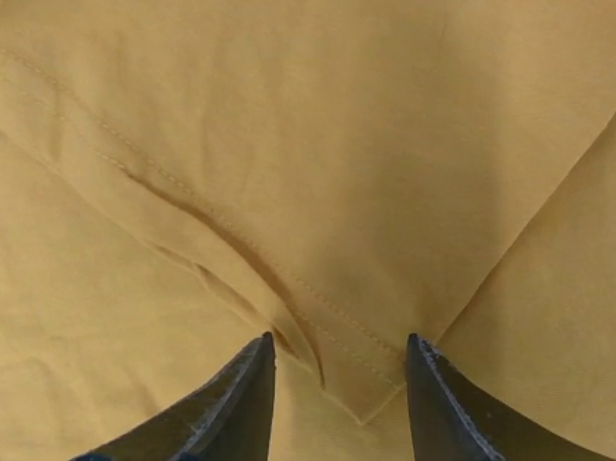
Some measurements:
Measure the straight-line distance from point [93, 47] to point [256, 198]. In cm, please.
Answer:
The 3D distance between point [93, 47] and point [256, 198] comes to 6.1 cm.
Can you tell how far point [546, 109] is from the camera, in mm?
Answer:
In camera coordinates, point [546, 109] has a depth of 143 mm.
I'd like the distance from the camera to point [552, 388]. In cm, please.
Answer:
The distance between the lens and point [552, 388] is 14.9 cm.
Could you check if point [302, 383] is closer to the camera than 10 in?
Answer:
yep
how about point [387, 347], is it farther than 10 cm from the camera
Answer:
yep
